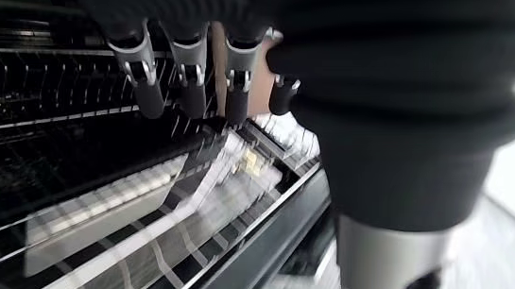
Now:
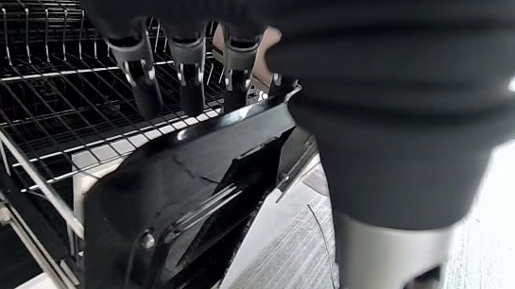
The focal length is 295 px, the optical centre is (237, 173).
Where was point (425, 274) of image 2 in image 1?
on the gripper
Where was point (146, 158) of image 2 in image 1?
moved
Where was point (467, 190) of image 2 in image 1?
on the gripper
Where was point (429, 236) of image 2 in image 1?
on the gripper
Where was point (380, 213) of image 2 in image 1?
on the gripper
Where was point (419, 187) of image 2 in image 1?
on the gripper
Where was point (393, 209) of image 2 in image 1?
on the gripper
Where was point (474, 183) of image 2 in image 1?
on the gripper
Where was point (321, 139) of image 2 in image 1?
on the gripper
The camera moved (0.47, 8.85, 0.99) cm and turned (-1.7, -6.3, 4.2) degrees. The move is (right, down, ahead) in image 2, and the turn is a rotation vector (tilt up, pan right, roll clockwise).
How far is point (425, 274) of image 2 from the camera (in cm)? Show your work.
Same point in image 1: it moves with the camera, so can't triangulate
Depth: about 7.5 cm
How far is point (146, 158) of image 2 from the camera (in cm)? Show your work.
Same point in image 1: it moved, so can't triangulate
Depth: about 12.7 cm
